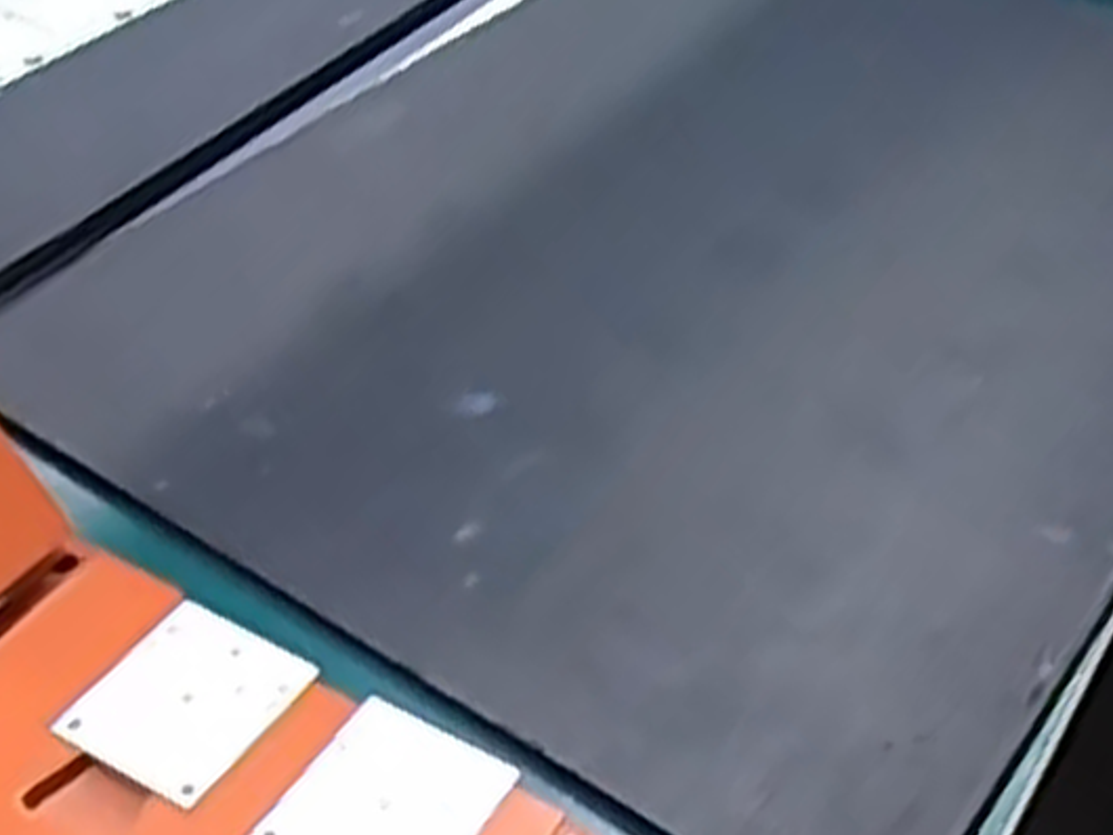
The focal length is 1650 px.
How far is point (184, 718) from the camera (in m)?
0.406
